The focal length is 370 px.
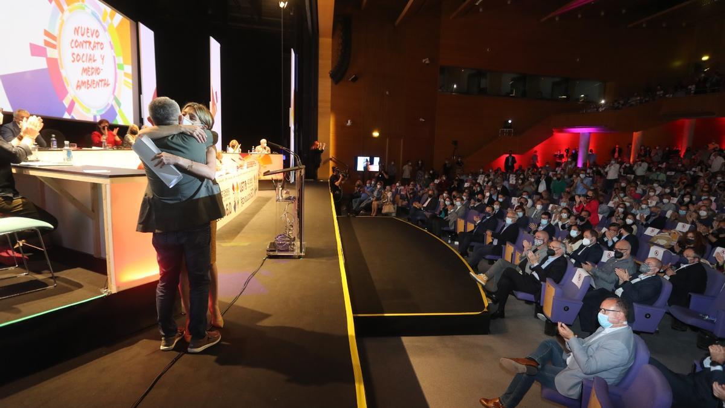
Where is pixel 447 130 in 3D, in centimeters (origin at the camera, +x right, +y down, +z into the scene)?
(396, -342, 1714)

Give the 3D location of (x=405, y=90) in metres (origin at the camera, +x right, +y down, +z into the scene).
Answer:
(1.91, -5.09, 16.58)

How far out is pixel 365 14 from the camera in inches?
618

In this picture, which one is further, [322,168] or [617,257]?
[322,168]

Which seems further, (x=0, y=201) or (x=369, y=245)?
(x=369, y=245)

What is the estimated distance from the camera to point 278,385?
1.91 metres

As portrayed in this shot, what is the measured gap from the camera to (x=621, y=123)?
1586cm

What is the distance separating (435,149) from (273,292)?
15.0 meters

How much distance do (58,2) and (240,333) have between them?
17.4ft

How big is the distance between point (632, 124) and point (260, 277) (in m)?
17.9

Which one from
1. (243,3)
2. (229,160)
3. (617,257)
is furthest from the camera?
(243,3)

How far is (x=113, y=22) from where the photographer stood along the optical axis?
615 cm

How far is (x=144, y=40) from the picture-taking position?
285 inches

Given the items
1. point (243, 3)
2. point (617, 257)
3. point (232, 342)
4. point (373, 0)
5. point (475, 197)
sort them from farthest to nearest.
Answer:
point (373, 0)
point (243, 3)
point (475, 197)
point (617, 257)
point (232, 342)

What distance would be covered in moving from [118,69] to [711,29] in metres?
23.9

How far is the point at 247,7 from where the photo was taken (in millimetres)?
11805

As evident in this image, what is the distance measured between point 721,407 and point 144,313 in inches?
144

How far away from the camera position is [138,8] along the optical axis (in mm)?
7012

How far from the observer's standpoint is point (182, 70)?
8.17 metres

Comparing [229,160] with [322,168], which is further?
[322,168]

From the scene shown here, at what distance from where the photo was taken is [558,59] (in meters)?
17.9

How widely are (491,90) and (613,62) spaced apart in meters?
6.62

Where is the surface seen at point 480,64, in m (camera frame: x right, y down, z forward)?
(5.47, -6.43, 17.11)
